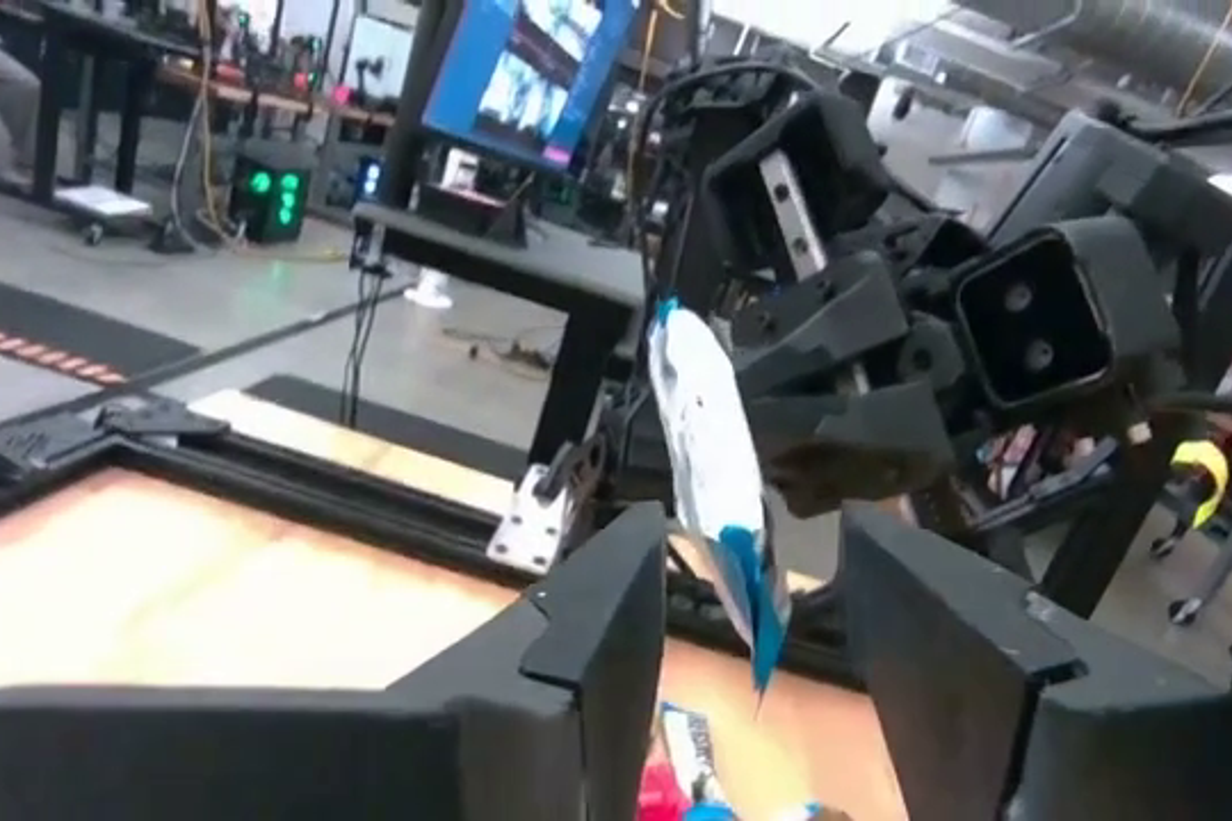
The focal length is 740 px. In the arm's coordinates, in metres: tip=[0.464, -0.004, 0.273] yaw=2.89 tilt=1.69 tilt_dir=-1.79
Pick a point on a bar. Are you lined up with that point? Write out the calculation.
Bar: at (710, 470)
Spot straight below the gripper: (751, 546)
Offset right in the picture ≈ -0.009 m
Offset up in the picture ≈ 0.010 m
Picture right, in the arm's axes = (cos(yaw), sin(yaw)) = (cos(2.89), sin(2.89)) = (-0.969, 0.249)
Picture up, in the arm's axes = (-sin(yaw), cos(yaw)) = (-0.249, -0.969)
Move = offset right × picture right + offset up × picture up = -0.009 × (-0.969, 0.249) + 0.010 × (-0.249, -0.969) = (0.006, -0.012) m
Target = tip + move = (0.464, -0.004) + (0.006, -0.012) = (0.470, -0.016) m
Distance to move = √(0.006² + (-0.012)²) = 0.013 m
Lined up (within 0.02 m)? 0.013 < 0.02, so yes
